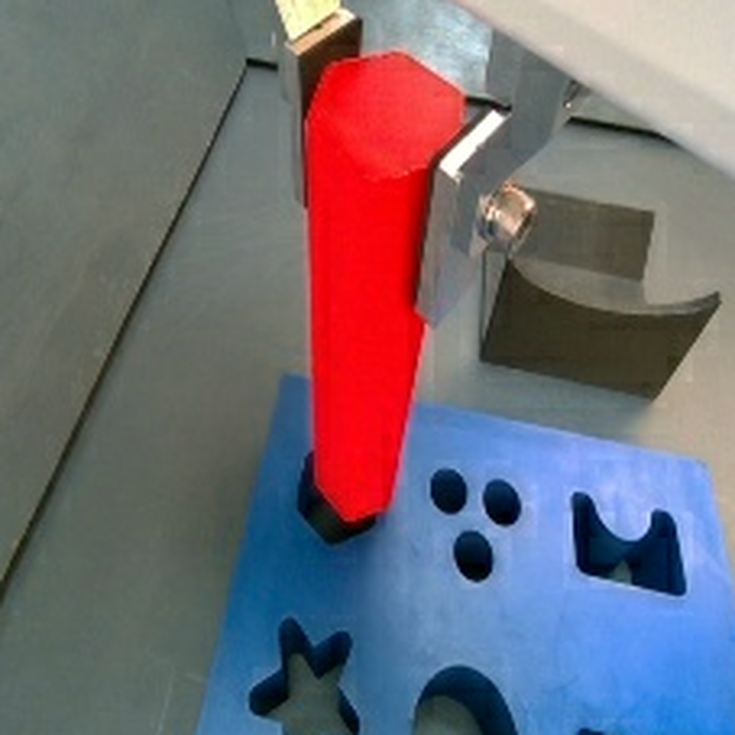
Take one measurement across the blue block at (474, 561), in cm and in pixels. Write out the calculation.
Physical size: about 22.8 cm
Opposite edges: (241, 561), (726, 561)
Size in pixels = 726 - 241 = 485 px
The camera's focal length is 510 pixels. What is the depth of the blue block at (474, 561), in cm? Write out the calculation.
Distance = focal length * physical size / size in pixels = 510 * 22.8 / 485 = 24.0 cm
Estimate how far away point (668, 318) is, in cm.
29.4
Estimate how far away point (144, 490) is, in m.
0.303
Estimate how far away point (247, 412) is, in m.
0.330
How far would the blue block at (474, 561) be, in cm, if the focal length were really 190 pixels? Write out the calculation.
Distance = focal length * physical size / size in pixels = 190 * 22.8 / 485 = 8.9 cm
